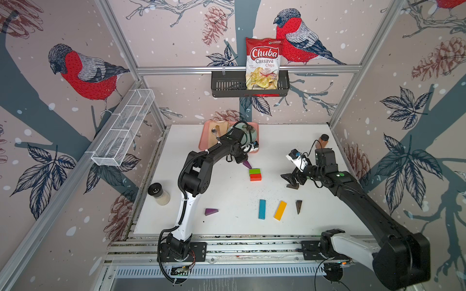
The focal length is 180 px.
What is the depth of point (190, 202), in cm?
60.8
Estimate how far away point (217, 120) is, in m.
1.25
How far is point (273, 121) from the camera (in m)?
1.25
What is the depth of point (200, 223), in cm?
83.4
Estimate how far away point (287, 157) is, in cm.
72.7
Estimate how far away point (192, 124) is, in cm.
126.6
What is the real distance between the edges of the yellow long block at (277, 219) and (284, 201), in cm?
9.7
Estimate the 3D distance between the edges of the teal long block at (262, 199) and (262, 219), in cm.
9.4
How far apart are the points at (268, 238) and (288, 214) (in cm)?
14.8
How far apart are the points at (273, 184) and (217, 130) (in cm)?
50.9
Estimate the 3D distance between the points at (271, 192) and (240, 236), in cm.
26.0
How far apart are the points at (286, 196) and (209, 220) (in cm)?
40.1
